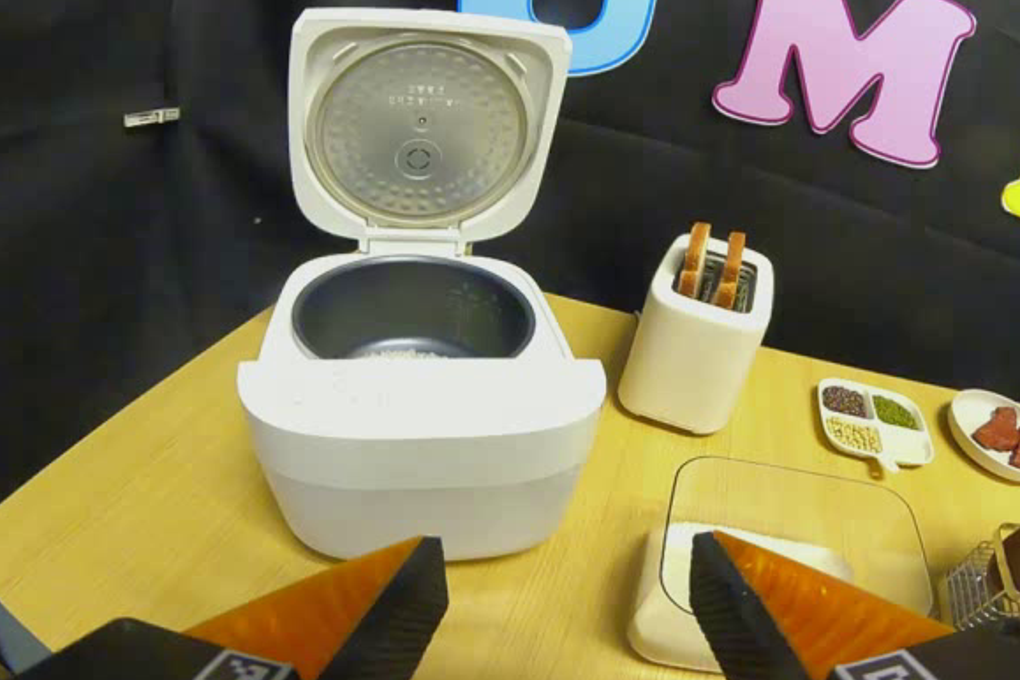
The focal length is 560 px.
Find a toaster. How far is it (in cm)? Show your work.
Position in the image: (696, 349)
Edge pixels: (642, 310), (758, 347)
Size in the image = √((758 − 642)² + (347 − 310)²) = 122 px
True size ≈ 12.1 cm
Depth = focal length × true size ÷ size in the image = 560 × 12.1 ÷ 122 = 55.5 cm
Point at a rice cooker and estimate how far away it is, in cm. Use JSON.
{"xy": [423, 423], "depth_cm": 29.2}
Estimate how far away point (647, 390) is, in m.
0.572
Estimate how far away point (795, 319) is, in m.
0.827
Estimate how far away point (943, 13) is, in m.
0.555
